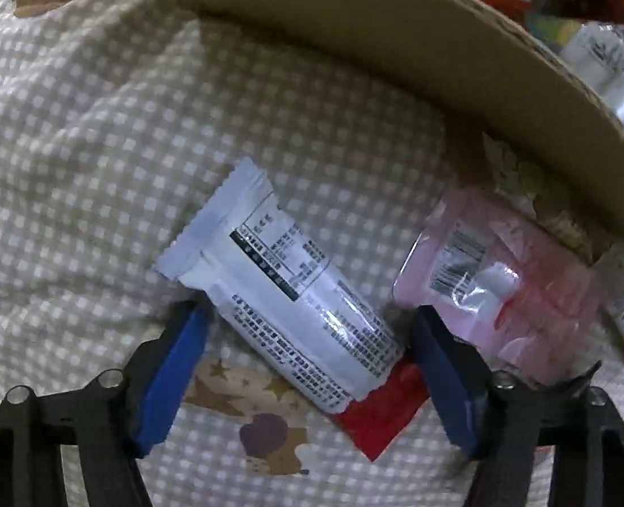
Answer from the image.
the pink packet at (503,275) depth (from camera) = 12cm.
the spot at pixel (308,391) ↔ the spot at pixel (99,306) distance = 7cm.
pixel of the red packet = (381,414)
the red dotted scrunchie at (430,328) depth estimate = Red dotted scrunchie not visible.
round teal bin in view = NO.
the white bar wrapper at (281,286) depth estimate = 10cm.
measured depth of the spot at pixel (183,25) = 10cm.
